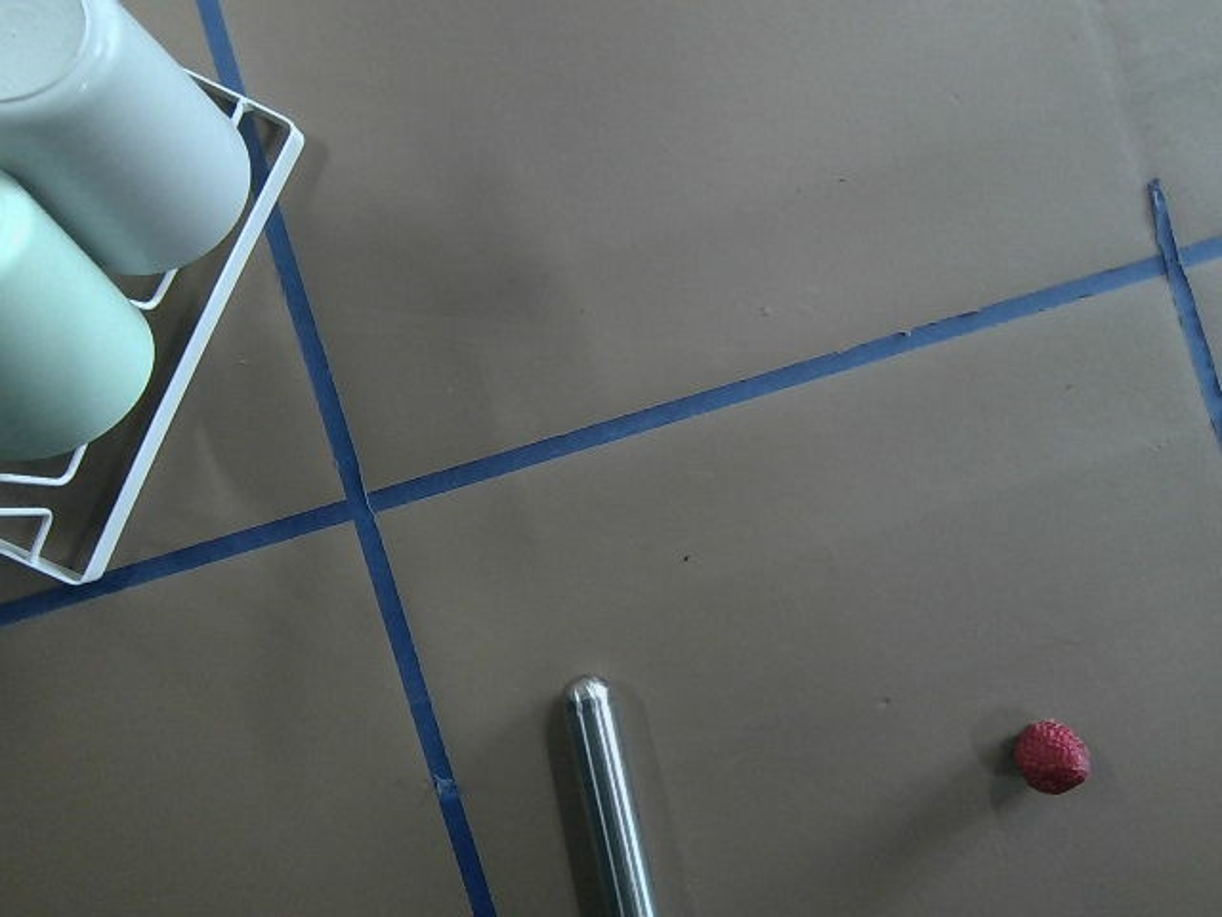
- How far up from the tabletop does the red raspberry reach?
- about 0.03 m
